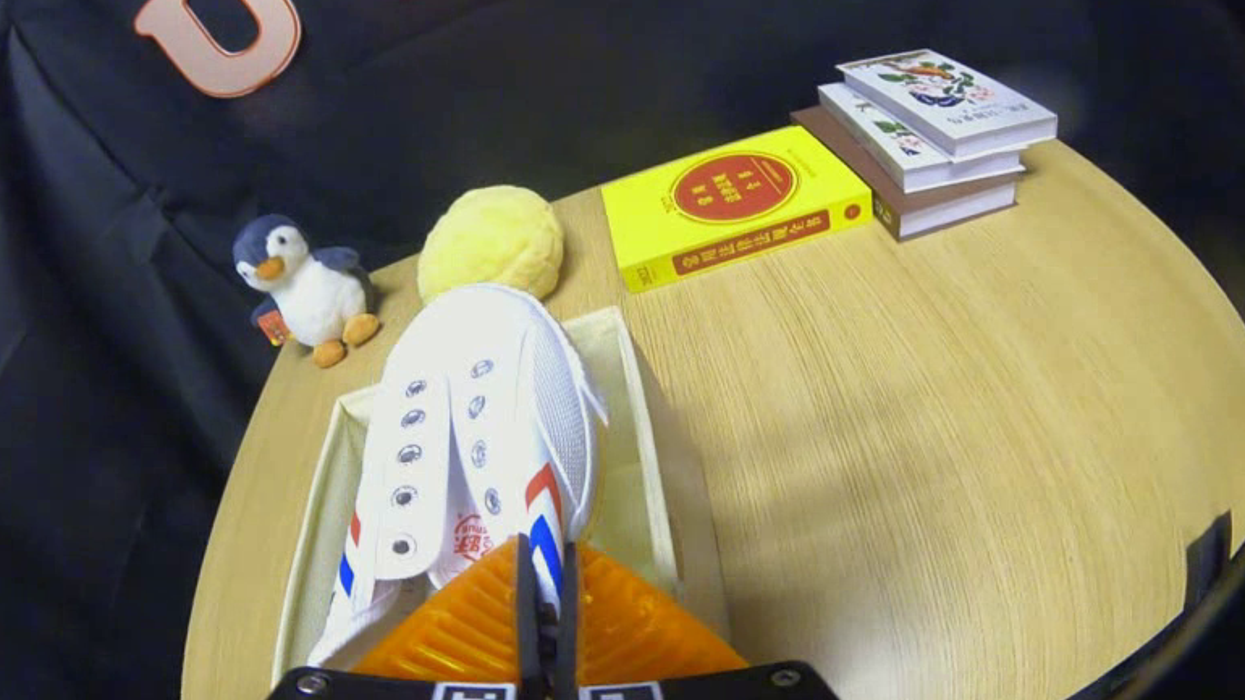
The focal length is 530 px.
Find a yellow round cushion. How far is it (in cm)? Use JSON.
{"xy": [492, 240], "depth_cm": 51.1}
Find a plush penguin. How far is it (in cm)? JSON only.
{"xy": [308, 291], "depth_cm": 62.7}
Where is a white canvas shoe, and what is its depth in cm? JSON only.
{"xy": [479, 421], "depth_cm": 16.5}
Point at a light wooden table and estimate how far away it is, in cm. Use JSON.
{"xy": [951, 451], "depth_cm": 26.6}
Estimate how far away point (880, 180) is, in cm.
43.6
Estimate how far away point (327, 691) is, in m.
0.061
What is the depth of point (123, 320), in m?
0.824
